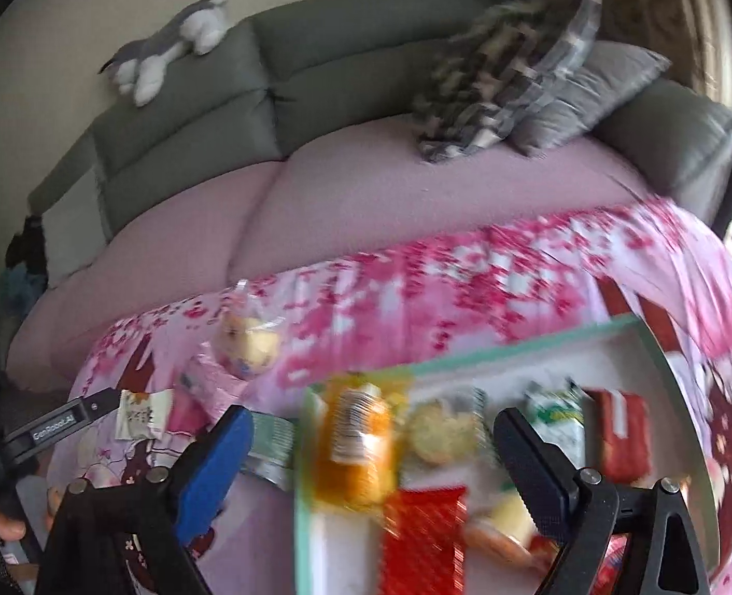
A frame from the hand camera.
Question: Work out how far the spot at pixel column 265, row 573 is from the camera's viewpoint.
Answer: The camera is 0.17 m from the spot at pixel column 265, row 573.

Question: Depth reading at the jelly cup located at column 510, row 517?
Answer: Its depth is about 0.14 m.

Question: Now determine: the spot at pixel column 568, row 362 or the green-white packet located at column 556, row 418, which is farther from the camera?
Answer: I'd go with the spot at pixel column 568, row 362.

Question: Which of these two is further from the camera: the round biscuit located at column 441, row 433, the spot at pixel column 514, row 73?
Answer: The farther one is the spot at pixel column 514, row 73.

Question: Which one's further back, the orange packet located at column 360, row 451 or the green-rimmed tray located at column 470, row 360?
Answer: Looks like the green-rimmed tray.

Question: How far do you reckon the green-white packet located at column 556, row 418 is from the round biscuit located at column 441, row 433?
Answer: Around 0.08 m, point to point.

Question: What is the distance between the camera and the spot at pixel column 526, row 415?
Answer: 0.18 m from the camera.

